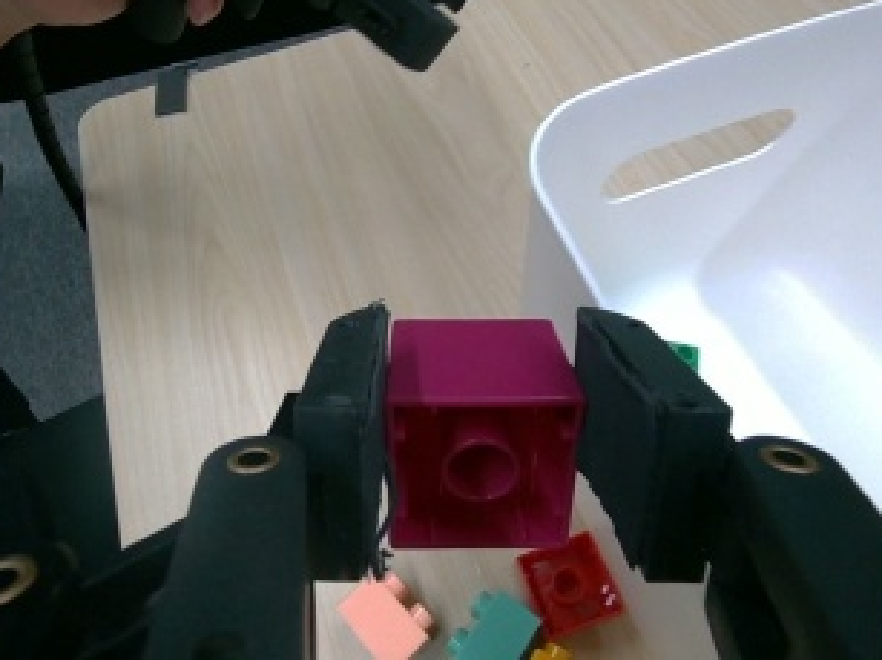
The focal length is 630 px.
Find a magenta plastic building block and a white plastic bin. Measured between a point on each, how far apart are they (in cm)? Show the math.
Magenta plastic building block: at (484, 400), depth: about 8.8 cm
White plastic bin: at (828, 259), depth: about 29.6 cm
Gap across the image: about 18.7 cm
Depth gap = 29.6 - 8.8 = 20.8 cm
Total distance = sqrt(gap across the image^2 + depth gap^2) = sqrt(18.7^2 + 20.8^2) = 28.0 cm
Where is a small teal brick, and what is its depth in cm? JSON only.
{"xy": [501, 618], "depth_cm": 22.6}
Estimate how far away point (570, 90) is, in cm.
41.1
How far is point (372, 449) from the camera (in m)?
0.076
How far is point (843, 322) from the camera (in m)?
0.300
